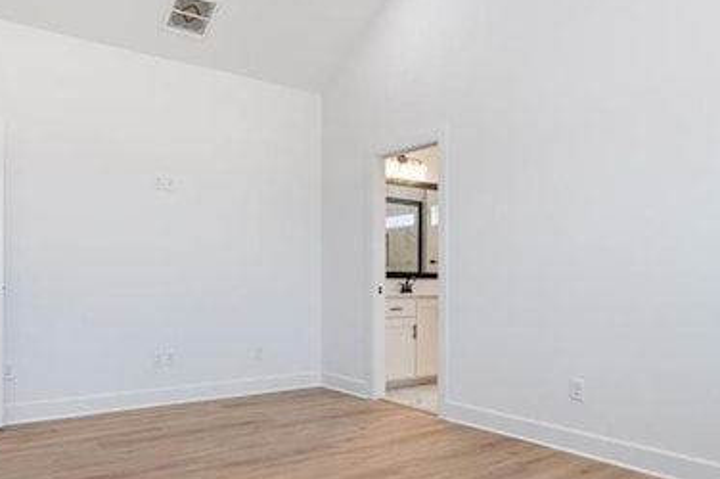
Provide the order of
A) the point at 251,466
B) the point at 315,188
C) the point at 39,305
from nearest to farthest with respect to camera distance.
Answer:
the point at 251,466
the point at 39,305
the point at 315,188

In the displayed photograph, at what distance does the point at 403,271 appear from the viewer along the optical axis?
20.2 ft

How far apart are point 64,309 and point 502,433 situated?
3.13 metres

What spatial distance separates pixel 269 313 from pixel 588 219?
275 cm

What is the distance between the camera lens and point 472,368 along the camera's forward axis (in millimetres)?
4064

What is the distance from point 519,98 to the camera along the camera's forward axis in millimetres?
3879

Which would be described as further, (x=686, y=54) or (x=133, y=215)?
(x=133, y=215)

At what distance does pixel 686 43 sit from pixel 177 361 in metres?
3.88

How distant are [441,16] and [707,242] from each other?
7.95 ft

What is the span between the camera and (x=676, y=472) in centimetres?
304

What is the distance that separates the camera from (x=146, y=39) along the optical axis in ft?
14.5

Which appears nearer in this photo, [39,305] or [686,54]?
[686,54]

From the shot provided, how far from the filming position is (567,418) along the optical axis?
3524 millimetres

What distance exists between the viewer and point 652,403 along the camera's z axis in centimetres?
317

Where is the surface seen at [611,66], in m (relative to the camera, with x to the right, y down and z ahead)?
(1.36, -0.94, 3.44)

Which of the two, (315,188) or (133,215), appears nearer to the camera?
(133,215)

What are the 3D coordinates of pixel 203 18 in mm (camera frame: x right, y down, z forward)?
(-1186, -1653, 4450)

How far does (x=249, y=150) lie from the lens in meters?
5.10

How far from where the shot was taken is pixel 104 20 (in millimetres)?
4158

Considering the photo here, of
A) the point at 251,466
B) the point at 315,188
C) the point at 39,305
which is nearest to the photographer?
the point at 251,466

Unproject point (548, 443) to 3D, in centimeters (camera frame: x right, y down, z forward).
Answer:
(112, 123, 358)

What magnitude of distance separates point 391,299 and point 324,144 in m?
1.56

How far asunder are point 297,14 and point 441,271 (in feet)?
7.61
